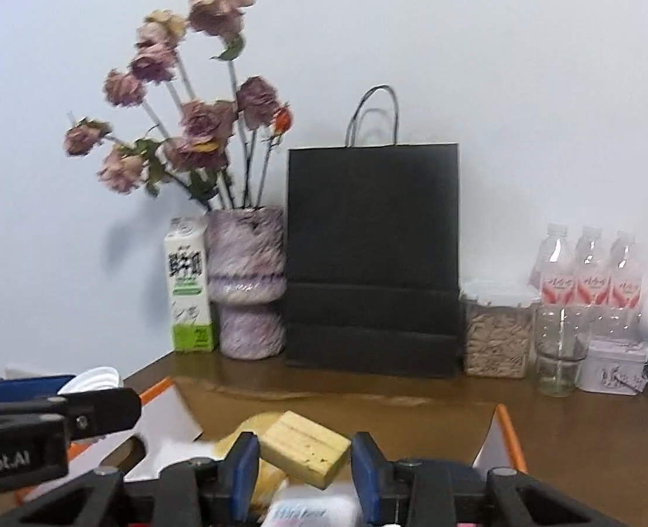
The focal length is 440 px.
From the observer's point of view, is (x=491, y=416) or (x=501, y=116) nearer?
(x=491, y=416)

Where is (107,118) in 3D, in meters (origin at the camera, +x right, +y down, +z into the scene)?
(-0.464, -0.336, 0.839)

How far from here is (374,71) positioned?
681 mm

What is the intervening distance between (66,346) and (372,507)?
43.81 inches

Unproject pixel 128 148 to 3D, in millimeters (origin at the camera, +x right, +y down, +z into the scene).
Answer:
(-290, -184, 599)

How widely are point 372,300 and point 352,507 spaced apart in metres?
0.39

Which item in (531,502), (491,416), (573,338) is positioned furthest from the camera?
(573,338)

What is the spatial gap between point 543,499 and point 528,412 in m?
0.47

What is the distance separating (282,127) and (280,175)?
8.68 inches

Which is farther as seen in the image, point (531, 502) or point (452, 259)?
point (452, 259)

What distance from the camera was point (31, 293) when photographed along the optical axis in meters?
0.98

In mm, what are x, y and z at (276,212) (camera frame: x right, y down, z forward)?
(-73, -80, 675)

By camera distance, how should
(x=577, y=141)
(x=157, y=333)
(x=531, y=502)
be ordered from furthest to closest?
1. (x=157, y=333)
2. (x=577, y=141)
3. (x=531, y=502)

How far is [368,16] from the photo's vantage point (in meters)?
0.67

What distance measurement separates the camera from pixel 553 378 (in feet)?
1.73

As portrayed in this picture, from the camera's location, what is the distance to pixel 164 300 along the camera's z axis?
856mm

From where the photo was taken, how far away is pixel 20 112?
0.92m

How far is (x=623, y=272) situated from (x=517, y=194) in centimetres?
21.2

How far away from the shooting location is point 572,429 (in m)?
0.42

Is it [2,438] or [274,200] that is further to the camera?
[274,200]

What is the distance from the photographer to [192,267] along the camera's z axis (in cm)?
71.3

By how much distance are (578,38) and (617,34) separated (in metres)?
0.08

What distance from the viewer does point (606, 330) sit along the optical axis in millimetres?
559
